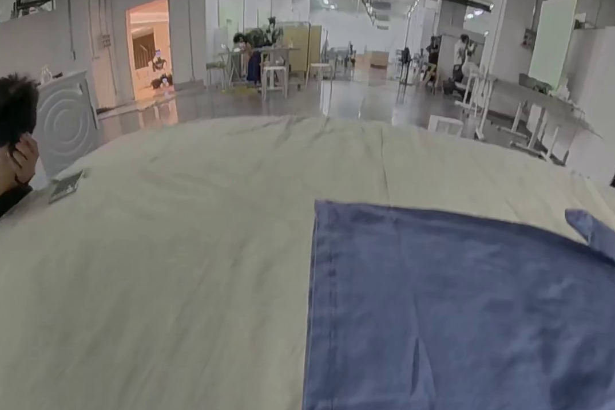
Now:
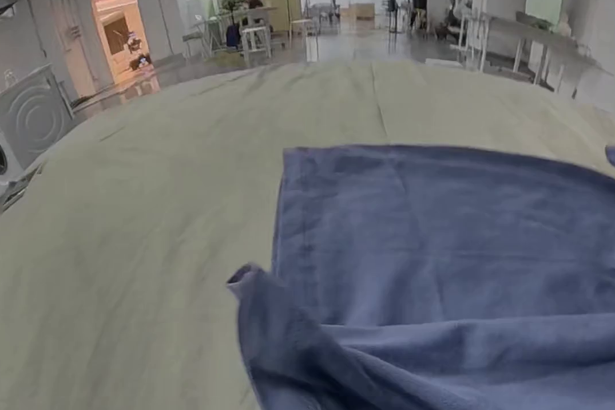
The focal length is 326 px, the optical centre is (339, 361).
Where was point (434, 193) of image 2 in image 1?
[418, 243]
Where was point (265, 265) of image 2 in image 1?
[304, 284]
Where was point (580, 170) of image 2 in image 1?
[537, 230]
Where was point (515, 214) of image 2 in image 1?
[474, 261]
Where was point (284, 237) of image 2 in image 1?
[318, 263]
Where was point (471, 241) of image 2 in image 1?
[439, 277]
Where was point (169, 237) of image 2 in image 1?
[232, 252]
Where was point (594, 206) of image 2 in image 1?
[541, 257]
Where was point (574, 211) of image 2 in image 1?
[522, 260]
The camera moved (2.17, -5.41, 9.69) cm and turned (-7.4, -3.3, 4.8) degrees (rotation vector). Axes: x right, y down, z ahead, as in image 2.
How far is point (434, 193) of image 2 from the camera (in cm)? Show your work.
Same point in image 1: (418, 243)
Lens distortion: too large to triangulate
Estimated depth ~ 22.9 cm
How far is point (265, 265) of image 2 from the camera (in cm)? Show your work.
Same point in image 1: (304, 284)
Lens distortion: small
With the camera's turn undone = (304, 284) rotated by (7.4, 3.3, -4.8) degrees = (314, 241)
Parallax in x = 314 - 265 = 49 px
Pixels from centre = 314 - 339 = -25 px
Depth = (focal length * move right - pixels from centre * move ahead) / parallax = (326 * 2.17 - (-25) * 9.69) / 49 = (707.42 - (-242.25)) / 49 = 949.67 / 49 = 19.4 cm
